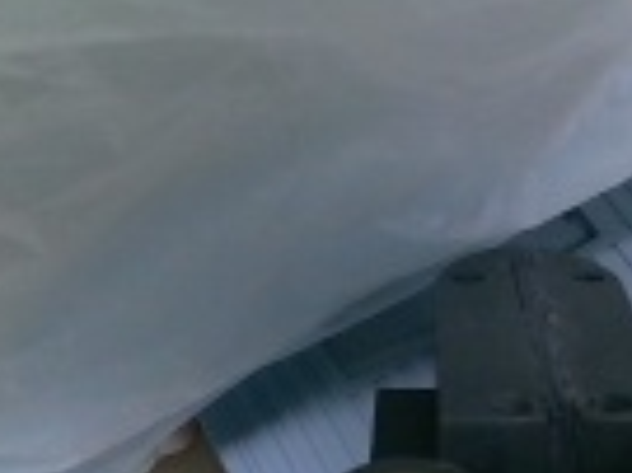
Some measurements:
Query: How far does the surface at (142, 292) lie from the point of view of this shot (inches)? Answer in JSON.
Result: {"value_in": 3.8}
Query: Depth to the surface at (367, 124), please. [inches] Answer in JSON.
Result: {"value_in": 3.6}
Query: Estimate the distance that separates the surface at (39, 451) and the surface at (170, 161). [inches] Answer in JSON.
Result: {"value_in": 1.5}
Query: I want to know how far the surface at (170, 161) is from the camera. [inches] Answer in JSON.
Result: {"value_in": 3.4}
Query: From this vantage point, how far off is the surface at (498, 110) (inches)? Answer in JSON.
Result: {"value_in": 3.7}
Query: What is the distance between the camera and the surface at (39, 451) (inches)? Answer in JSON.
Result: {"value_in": 4.2}
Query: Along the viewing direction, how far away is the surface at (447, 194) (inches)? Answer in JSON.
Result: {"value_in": 3.9}
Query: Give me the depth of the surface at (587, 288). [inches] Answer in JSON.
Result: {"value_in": 3.7}
